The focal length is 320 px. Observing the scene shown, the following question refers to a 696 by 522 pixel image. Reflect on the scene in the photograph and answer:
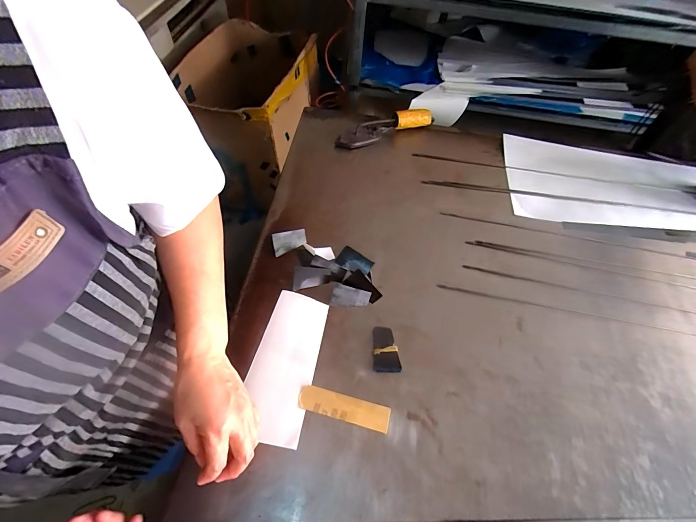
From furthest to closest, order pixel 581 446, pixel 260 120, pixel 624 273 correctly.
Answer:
pixel 260 120, pixel 624 273, pixel 581 446

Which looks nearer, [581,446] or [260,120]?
[581,446]

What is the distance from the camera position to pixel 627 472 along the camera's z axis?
16.90 inches

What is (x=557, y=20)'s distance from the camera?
1.048 meters

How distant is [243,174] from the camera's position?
147.9 cm

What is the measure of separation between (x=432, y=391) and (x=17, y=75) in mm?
499

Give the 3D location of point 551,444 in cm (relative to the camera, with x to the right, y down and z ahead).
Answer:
(27.7, 24.9, 44.1)

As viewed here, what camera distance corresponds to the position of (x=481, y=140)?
762 millimetres

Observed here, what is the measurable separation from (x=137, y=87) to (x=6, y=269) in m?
0.167

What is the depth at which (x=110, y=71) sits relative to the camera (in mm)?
245

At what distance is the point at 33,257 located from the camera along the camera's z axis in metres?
0.175

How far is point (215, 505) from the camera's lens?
14.86 inches

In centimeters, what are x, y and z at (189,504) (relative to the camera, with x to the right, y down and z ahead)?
(-18.3, 28.1, 37.4)

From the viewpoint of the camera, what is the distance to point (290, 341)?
1.634 feet

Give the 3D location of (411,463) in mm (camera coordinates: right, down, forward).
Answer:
(82, 260, 417)

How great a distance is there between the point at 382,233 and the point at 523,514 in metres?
0.446

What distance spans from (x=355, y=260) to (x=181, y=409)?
1.063 feet

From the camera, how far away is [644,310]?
0.556 metres

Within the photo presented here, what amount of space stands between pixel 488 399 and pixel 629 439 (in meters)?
0.196

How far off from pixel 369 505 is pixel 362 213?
45.6 centimetres

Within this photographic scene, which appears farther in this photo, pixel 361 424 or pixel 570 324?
pixel 570 324

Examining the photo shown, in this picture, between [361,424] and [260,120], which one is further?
[260,120]

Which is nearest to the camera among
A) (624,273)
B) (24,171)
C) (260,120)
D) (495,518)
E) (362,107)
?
(24,171)
